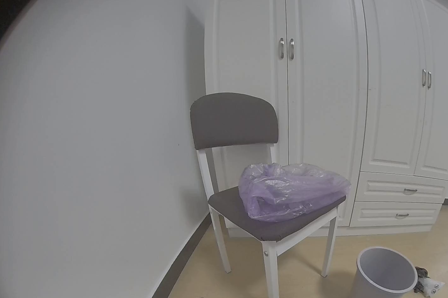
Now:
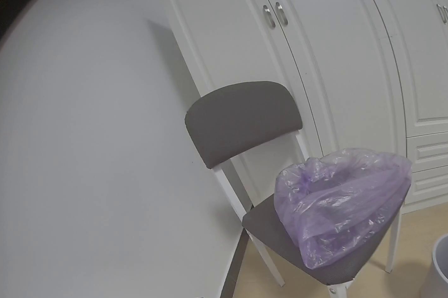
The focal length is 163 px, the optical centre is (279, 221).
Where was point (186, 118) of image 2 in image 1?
[191, 107]
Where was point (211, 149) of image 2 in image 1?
[203, 136]
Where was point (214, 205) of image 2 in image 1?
[185, 188]
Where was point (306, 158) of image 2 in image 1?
[272, 162]
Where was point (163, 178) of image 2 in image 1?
[152, 148]
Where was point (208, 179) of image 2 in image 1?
[188, 162]
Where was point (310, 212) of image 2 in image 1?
[259, 184]
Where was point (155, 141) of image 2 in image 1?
[156, 115]
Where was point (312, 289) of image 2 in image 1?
[255, 279]
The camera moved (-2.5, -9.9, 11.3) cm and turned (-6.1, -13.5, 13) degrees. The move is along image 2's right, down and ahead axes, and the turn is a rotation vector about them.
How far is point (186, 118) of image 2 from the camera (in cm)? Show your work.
In image 1: (191, 107)
Lens distortion: too large to triangulate
Depth ≈ 35.1 cm
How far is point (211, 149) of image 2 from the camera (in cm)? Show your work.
In image 1: (203, 136)
Lens distortion: too large to triangulate
Depth ≈ 39.5 cm
